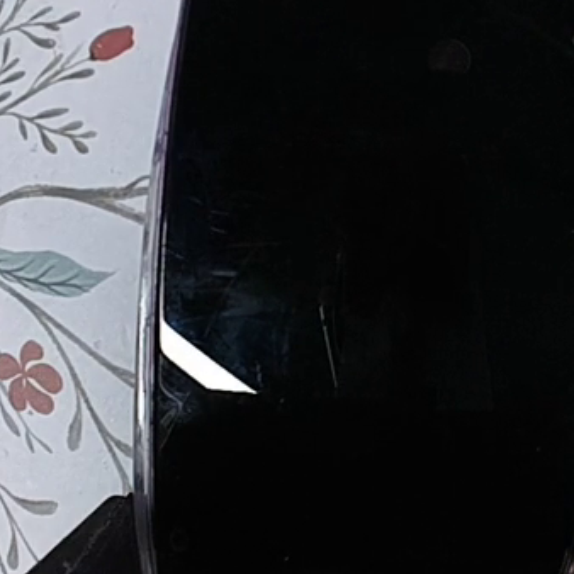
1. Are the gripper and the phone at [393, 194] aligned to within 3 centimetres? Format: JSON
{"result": false}
